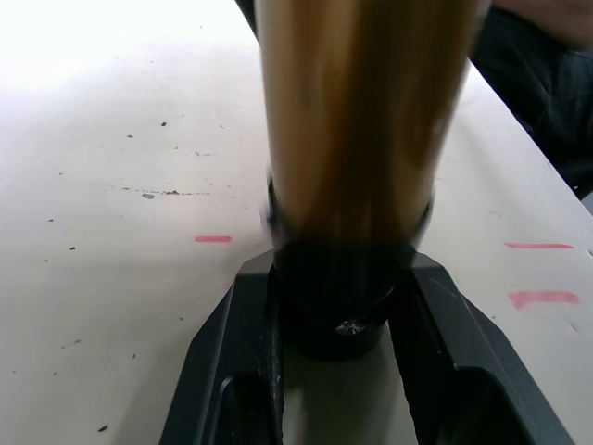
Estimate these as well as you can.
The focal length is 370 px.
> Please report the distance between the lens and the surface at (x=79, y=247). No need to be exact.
11 cm
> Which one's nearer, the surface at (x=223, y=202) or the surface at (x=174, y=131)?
the surface at (x=223, y=202)
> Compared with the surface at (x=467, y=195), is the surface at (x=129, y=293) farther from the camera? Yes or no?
no
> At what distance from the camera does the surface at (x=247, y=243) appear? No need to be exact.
11 cm
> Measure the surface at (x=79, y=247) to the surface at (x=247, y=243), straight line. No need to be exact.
5 cm
